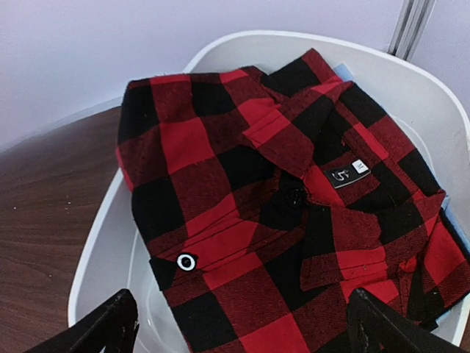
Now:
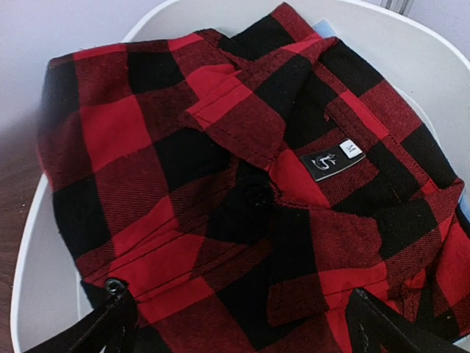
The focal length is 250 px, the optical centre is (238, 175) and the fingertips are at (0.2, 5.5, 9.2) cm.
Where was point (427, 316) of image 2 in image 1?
[418, 292]
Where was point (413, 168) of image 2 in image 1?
[406, 181]
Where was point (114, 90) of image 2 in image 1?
[183, 112]
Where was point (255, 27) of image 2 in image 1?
[289, 68]
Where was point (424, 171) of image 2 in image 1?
[414, 184]
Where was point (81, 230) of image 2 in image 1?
[158, 217]
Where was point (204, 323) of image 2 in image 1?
[253, 289]
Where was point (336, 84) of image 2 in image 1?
[351, 117]
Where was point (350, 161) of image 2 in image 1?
[359, 175]
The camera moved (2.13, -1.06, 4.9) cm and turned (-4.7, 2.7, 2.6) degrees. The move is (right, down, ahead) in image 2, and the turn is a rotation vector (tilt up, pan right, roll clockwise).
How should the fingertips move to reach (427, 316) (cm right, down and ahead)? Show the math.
Same point in image 1: (418, 292)
Lens distortion: too large to triangulate
Estimated depth ≈ 9.2 cm
Right of the camera ≈ 10.2 cm
Down from the camera ≈ 7.6 cm
From the fingertips = (right, down, depth) - fingertips = (10.2, 7.6, 9.2) - (0.2, 5.5, 9.2) = (10.0, 2.1, 0.0) cm
Would the fingertips close on that exact spot? no
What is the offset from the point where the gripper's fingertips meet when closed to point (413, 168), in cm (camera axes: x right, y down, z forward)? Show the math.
Same point in image 1: (406, 181)
Lens distortion: too large to triangulate
Estimated depth ≈ 11.9 cm
Right of the camera ≈ 10.0 cm
Down from the camera ≈ -0.4 cm
From the fingertips = (right, down, depth) - fingertips = (10.0, -0.4, 11.9) - (0.2, 5.5, 9.2) = (9.8, -5.9, 2.7) cm
Would the fingertips close on that exact spot? no
